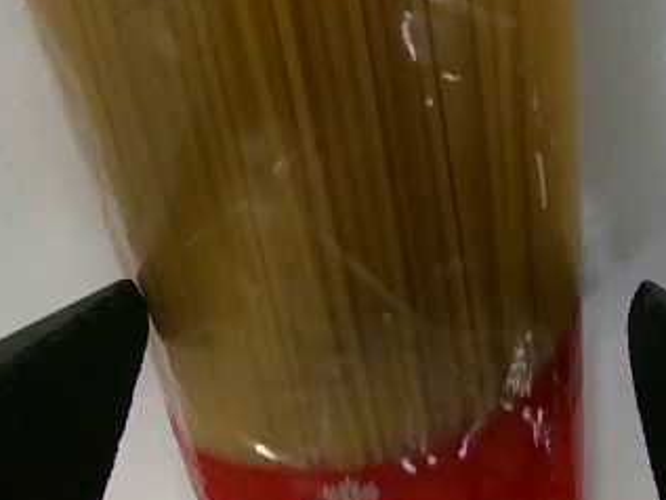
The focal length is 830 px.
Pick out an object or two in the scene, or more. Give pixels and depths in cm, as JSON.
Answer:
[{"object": "loose bag", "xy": [322, 110], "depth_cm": 11.4}]

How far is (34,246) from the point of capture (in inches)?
6.88

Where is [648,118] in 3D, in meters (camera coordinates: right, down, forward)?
(0.055, -0.023, 0.138)

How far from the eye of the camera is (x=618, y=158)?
143mm

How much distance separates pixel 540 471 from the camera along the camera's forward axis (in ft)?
0.505

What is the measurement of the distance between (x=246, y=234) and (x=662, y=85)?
74mm

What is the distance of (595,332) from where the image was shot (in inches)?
6.47

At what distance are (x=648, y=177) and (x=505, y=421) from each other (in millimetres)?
51

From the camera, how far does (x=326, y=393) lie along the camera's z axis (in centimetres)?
14.3

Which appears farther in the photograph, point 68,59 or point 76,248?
point 76,248

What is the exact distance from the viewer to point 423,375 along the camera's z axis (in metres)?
0.139

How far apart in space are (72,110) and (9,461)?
0.055 meters

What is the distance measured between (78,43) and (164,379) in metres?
0.066

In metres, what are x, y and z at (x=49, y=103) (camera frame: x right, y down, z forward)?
(-0.052, -0.027, 0.155)

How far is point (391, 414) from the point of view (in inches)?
5.68

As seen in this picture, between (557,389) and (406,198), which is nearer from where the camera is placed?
(406,198)

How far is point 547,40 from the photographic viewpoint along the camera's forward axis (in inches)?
4.47

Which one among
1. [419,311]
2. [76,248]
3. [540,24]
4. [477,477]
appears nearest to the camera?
[540,24]
